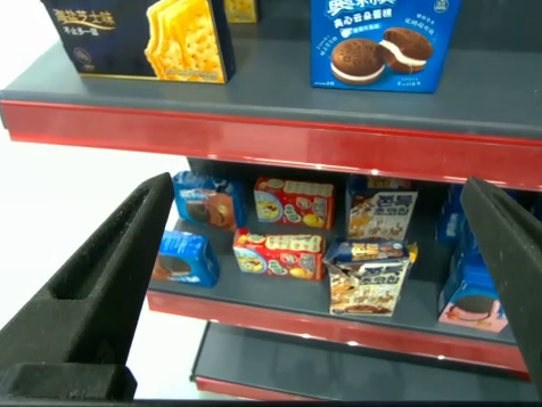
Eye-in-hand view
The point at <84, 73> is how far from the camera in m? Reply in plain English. In camera coordinates, the point at <84, 73> has a depth of 0.365 metres.
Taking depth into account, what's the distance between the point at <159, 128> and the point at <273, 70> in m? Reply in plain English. The segment joining the point at <159, 128> and the point at <273, 70> has a length of 0.114 metres.
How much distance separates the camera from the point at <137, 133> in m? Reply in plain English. The z-distance from the camera to the point at <137, 133> is 0.336 metres.
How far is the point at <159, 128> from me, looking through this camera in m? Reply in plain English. The camera sees the point at <159, 128> at a depth of 0.327 metres.
